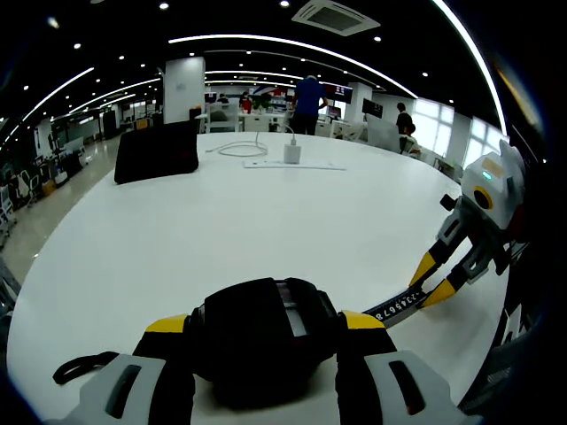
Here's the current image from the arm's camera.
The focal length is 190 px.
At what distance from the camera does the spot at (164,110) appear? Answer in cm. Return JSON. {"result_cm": 385.7}
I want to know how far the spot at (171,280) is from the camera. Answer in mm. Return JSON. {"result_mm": 172}
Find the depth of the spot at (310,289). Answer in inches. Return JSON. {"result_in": 3.4}
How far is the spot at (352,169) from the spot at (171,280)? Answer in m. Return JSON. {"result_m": 0.554}
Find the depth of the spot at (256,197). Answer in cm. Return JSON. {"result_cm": 32.9}
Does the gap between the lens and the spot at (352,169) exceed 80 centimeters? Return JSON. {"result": false}
